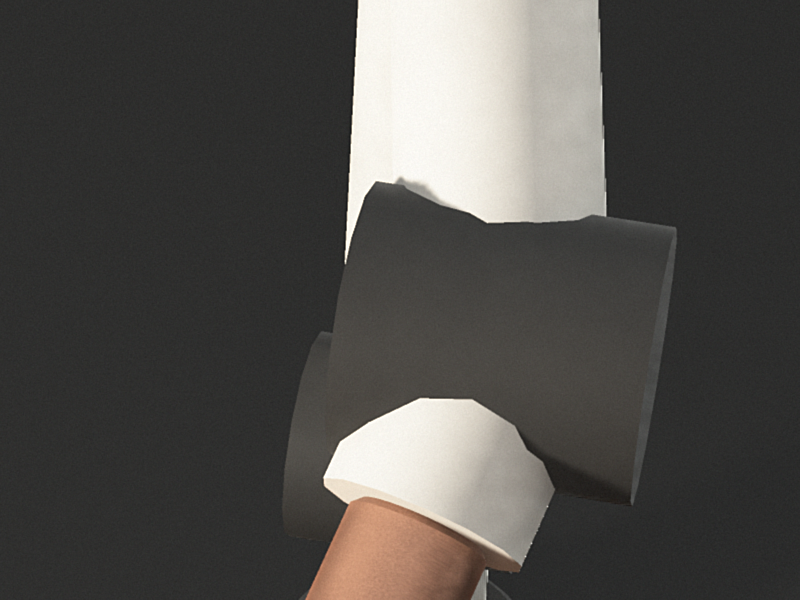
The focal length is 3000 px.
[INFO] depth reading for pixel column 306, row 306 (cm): 173
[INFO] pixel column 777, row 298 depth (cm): 174
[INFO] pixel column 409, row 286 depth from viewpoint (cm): 100
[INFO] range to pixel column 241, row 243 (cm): 176
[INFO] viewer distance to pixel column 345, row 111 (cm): 185
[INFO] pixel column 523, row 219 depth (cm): 102
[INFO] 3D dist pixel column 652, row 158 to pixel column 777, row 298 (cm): 14
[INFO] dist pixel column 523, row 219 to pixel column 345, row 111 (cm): 84
